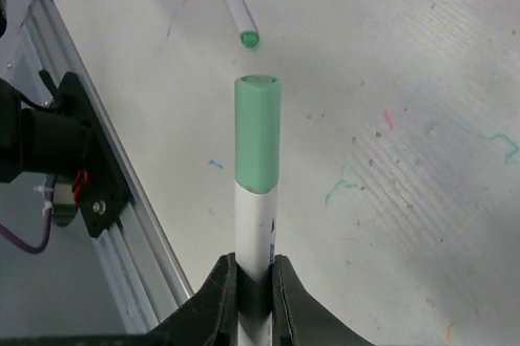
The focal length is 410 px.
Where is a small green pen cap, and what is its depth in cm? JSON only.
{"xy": [256, 91], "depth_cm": 10.3}
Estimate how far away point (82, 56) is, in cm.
48.3
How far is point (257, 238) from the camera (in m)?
0.122
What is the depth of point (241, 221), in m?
0.121
